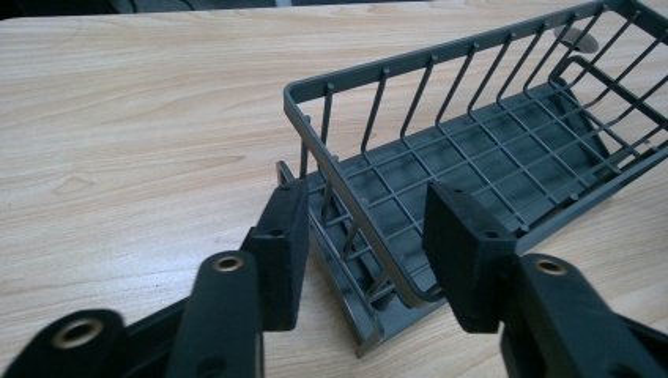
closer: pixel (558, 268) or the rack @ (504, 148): pixel (558, 268)
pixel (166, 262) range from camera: 0.190 metres
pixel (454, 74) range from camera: 0.309 metres
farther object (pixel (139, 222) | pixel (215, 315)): pixel (139, 222)
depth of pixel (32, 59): 0.258 metres
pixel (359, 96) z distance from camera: 0.279 metres
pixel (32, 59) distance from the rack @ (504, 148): 0.349 metres
